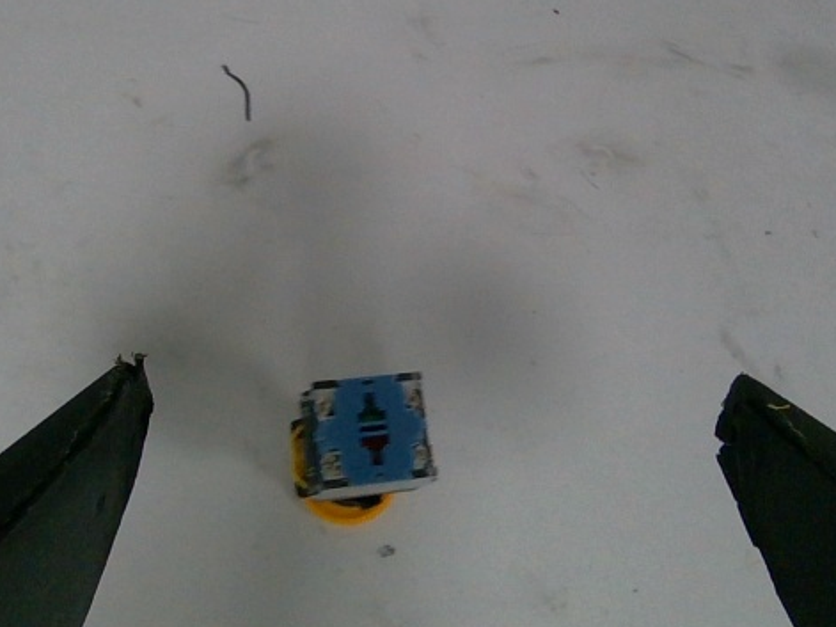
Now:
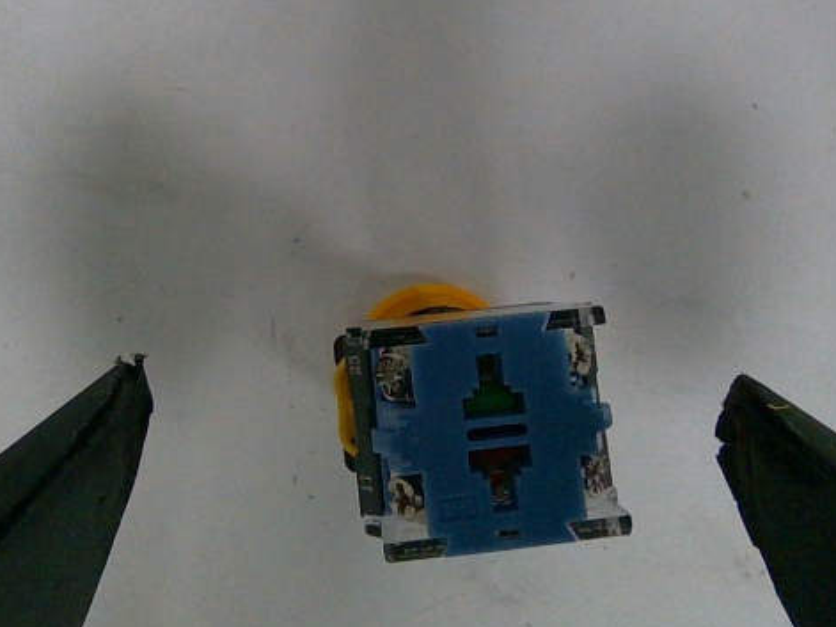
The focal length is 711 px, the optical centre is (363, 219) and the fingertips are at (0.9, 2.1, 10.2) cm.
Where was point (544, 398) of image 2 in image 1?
[394, 413]
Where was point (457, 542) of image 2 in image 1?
[355, 479]
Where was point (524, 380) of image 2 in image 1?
[385, 404]
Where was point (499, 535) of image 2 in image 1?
[375, 475]
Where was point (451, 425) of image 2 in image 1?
[352, 425]
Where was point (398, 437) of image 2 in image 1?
[326, 431]
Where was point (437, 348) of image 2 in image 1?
[345, 390]
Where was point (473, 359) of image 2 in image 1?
[361, 395]
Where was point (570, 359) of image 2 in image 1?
[407, 395]
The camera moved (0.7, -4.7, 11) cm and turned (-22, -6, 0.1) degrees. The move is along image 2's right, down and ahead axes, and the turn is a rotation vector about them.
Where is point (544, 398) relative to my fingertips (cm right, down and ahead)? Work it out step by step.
Match in image 1: (394, 413)
Lens distortion: small
Without the rotation = (394, 413) rotated by (22, 6, -0.1) degrees = (468, 135)
Parallax in y = 135 - 398 = -263 px
Pixels from centre = 135 - 219 = -84 px
Depth = (focal length * move down - pixels from centre * move ahead) / parallax = (711 * (-4.7) - (-84) * 11) / (-263) = (-3341.7 - (-924)) / (-263) = -2417.7 / (-263) = 9.2 cm
Right of the camera = (x - centre x) * depth / focal length = (544 - 363) * 9.2 / 711 = 2.3 cm
Down from the camera = (y - centre y) * depth / focal length = (398 - 219) * 9.2 / 711 = 2.3 cm
Offset = (right, down, depth) - fingertips = (2.3, 2.3, 9.2) - (0.9, 2.1, 10.2) = (1.4, 0.2, -1.0) cm
Would the fingertips close on that exact spot? yes
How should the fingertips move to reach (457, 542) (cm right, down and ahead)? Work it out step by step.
Match in image 1: (355, 479)
Lens distortion: small
Without the rotation = (355, 479) rotated by (22, 6, -0.1) degrees = (429, 195)
Parallax in y = 195 - 542 = -347 px
Pixels from centre = 195 - 219 = -24 px
Depth = (focal length * move down - pixels from centre * move ahead) / parallax = (711 * (-4.7) - (-24) * 11) / (-347) = (-3341.7 - (-264)) / (-347) = -3077.7 / (-347) = 8.9 cm
Right of the camera = (x - centre x) * depth / focal length = (457 - 363) * 8.9 / 711 = 1.2 cm
Down from the camera = (y - centre y) * depth / focal length = (542 - 219) * 8.9 / 711 = 4.0 cm
Offset = (right, down, depth) - fingertips = (1.2, 4.0, 8.9) - (0.9, 2.1, 10.2) = (0.3, 1.9, -1.3) cm
Would the fingertips close on that exact spot? maybe
